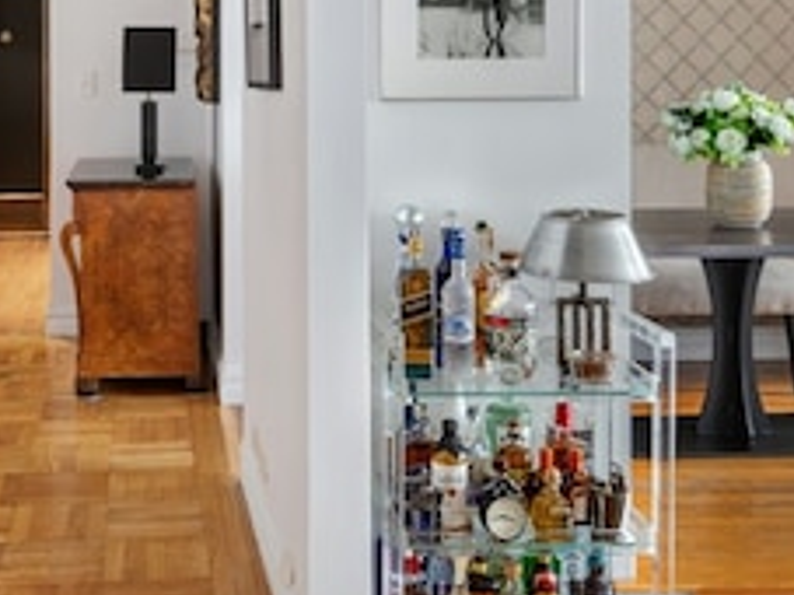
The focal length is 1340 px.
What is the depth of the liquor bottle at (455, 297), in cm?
289.3
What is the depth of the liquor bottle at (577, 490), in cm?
281.6
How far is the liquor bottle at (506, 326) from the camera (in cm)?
286.5
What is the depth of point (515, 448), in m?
2.87
